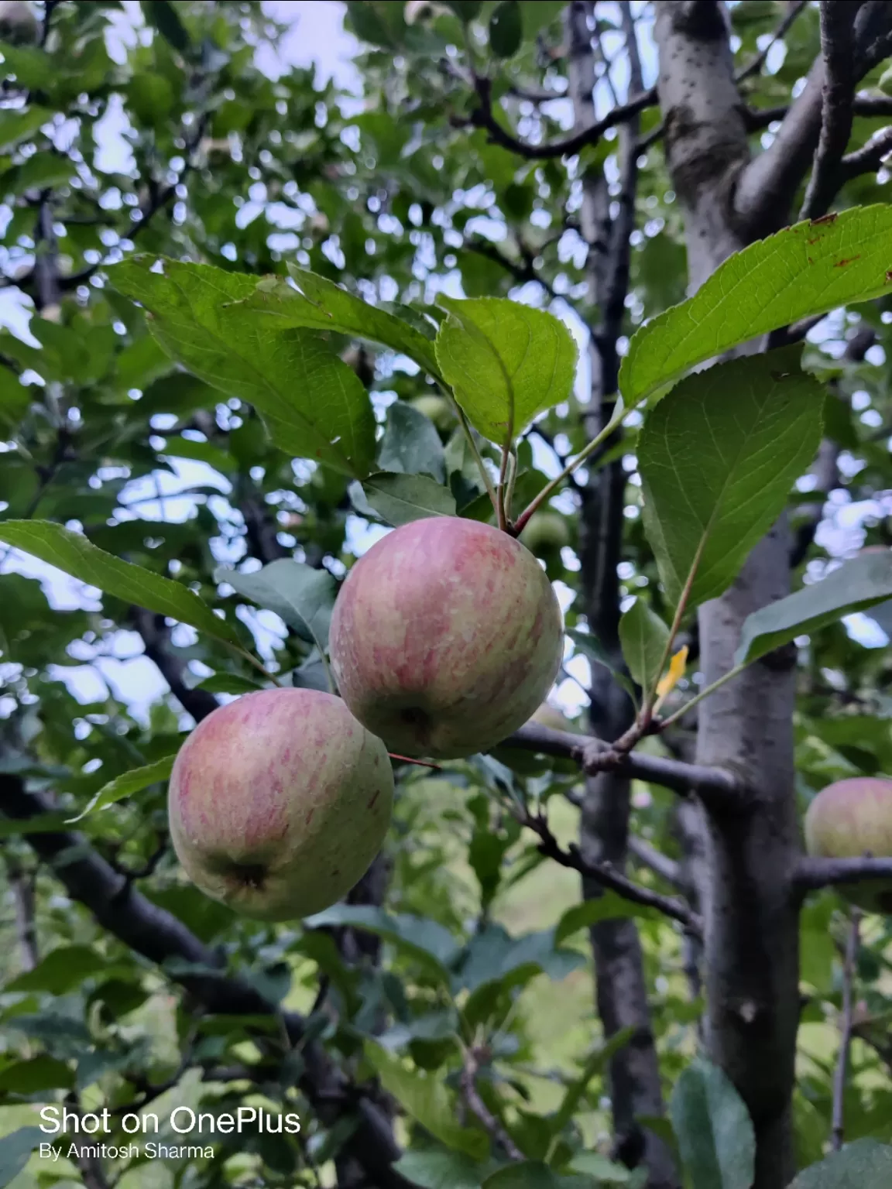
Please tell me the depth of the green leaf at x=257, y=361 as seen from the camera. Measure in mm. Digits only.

327

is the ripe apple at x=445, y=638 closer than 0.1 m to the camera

no

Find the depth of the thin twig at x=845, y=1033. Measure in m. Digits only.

0.561

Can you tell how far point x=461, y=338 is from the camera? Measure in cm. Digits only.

28.7

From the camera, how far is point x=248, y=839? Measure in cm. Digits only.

31.5

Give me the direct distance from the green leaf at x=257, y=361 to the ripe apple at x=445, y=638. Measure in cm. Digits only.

10.3

